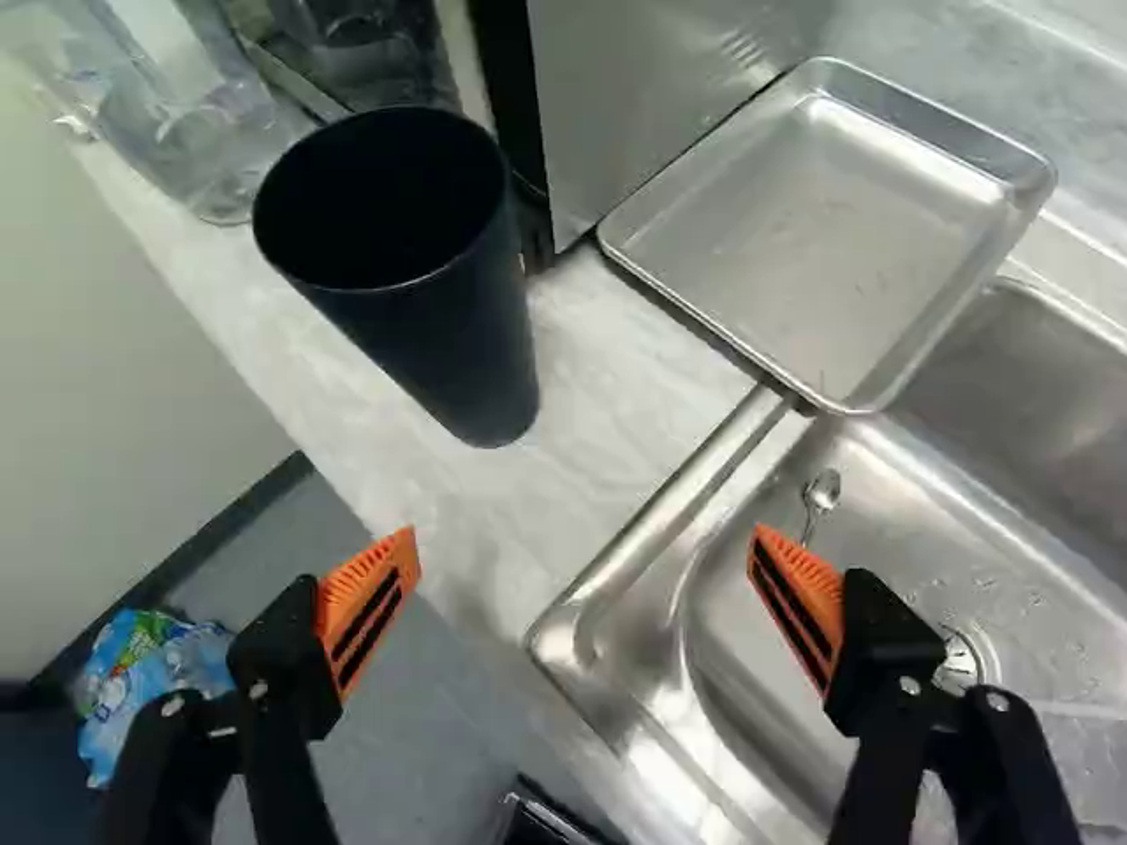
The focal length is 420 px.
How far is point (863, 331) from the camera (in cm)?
30.4
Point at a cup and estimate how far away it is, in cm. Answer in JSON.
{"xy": [462, 344], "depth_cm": 16.8}
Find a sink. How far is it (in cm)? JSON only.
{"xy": [655, 516], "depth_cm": 26.7}
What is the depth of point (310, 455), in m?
0.296
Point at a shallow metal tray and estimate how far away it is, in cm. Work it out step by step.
Position in the image: (819, 220)
Edges: (718, 130), (965, 307)
Size in pixels = √((965 − 718)² + (307 − 130)²) = 304 px
Actual size ≈ 24.1 cm
Depth = focal length × actual size ÷ size in pixels = 420 × 24.1 ÷ 304 = 33.3 cm
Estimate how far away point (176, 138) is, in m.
0.301
